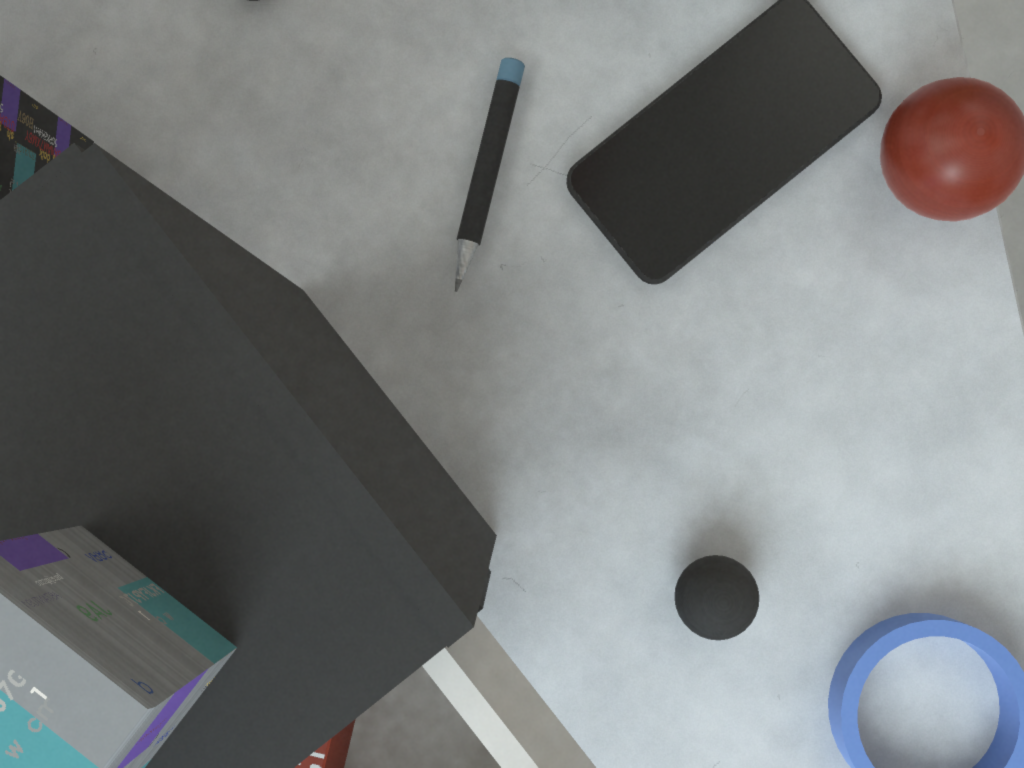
Prompt: Guess how far the phone at <723, 139> is from the lens.
Response: 0.595 m

Prompt: How far do you reckon the phone at <723, 139> is from the surface at <594, 383>?
Response: 0.136 m

Prompt: Estimate the real-world distance between the surface at <662, 255> and the marker at <487, 163>.
Response: 0.097 m

Prompt: Which sits in front relative to the camera, the surface at <249, 266> or the marker at <487, 163>?
Response: The surface at <249, 266>

Prompt: depth check: the surface at <321, 312> beyond the surface at <315, 548>? Return a boolean.
Response: True

Prompt: In three-dimensional space, how far apart are the surface at <321, 312> and the ball at <954, 149>?
Response: 0.307 m

Prompt: If I'm looking through this camera, how far away is the ball at <954, 149>?
Response: 0.537 m

Prompt: Please estimate how far the surface at <827, 141> lies from the surface at <315, 548>.
Response: 0.392 m

